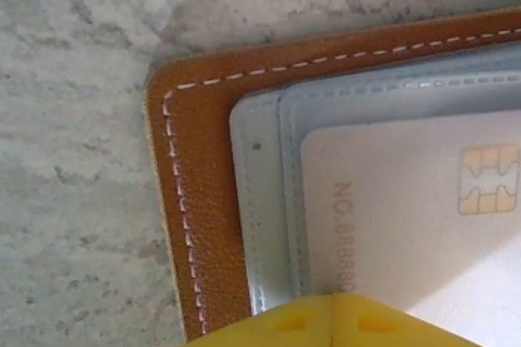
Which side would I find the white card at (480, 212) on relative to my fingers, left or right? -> Right
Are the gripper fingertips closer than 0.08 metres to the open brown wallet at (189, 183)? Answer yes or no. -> Yes
